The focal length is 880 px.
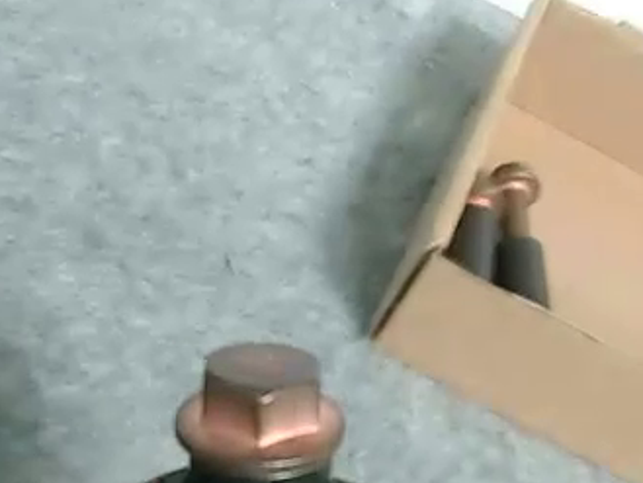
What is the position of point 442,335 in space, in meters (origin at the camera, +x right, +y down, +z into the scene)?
(0.036, 0.028, 0.259)

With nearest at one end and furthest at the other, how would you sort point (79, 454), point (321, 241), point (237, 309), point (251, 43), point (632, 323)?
point (79, 454), point (237, 309), point (321, 241), point (632, 323), point (251, 43)

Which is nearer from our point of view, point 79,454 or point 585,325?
point 79,454

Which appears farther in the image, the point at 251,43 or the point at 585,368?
the point at 251,43

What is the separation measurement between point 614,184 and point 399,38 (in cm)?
10.7

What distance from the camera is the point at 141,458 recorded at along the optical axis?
22.7cm

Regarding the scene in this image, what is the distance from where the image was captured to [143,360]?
0.806ft

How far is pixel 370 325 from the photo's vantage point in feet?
0.919

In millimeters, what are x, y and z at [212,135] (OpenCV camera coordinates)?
(-38, -36, 311)

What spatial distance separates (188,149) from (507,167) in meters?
0.114

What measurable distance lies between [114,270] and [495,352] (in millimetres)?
115

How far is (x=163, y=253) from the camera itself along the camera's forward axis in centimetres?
27.2

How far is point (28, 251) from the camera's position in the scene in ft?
0.842

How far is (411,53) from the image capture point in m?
0.377

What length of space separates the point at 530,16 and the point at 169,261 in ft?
0.523

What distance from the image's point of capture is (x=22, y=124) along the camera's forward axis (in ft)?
0.942

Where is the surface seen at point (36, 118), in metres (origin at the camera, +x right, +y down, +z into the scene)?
(-0.092, -0.040, 0.290)

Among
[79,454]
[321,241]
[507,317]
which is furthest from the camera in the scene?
[321,241]

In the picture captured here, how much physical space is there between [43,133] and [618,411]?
0.196 m

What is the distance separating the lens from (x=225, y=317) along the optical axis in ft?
0.866

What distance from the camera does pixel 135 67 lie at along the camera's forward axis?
12.60 inches

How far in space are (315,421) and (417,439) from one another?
0.166m

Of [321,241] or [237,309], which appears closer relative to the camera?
[237,309]
